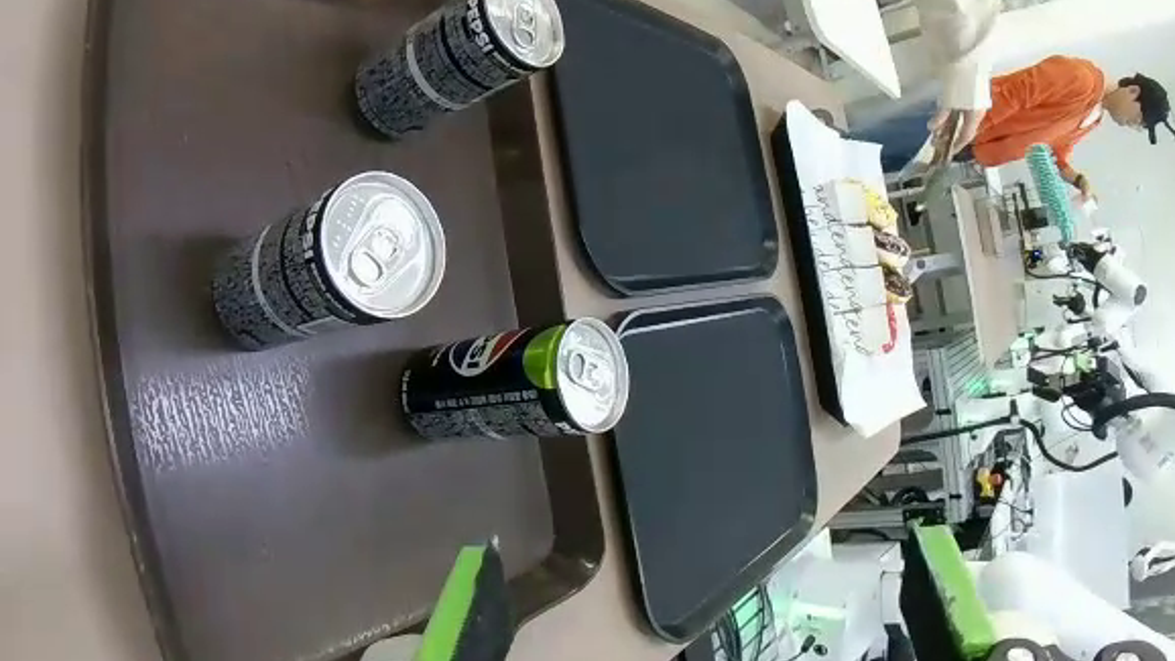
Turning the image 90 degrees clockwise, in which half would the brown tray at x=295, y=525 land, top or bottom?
top
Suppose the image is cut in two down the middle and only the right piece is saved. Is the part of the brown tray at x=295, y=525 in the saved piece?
no
